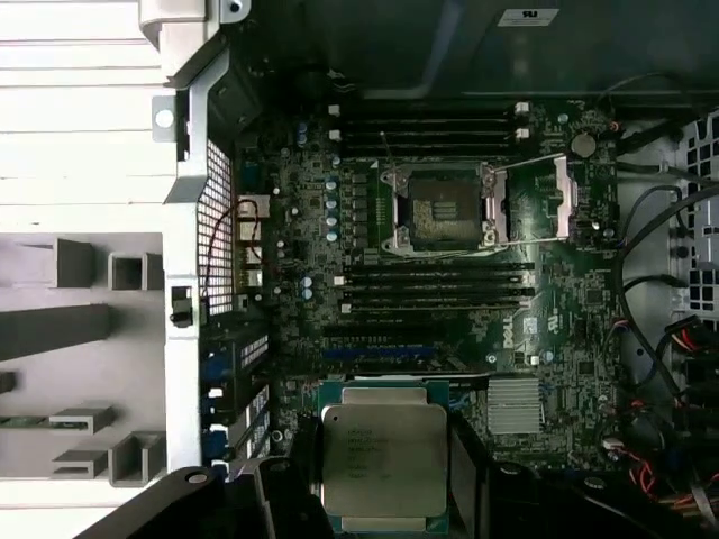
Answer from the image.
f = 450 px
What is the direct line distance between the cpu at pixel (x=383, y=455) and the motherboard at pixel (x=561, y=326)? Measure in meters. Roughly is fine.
About 0.27 m.
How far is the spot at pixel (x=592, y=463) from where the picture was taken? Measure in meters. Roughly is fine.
About 0.36 m.
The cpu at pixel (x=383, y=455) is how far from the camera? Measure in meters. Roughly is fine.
About 0.15 m.
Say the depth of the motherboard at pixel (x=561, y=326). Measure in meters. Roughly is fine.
About 0.36 m.
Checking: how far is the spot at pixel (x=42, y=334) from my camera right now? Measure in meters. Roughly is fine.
About 0.30 m.
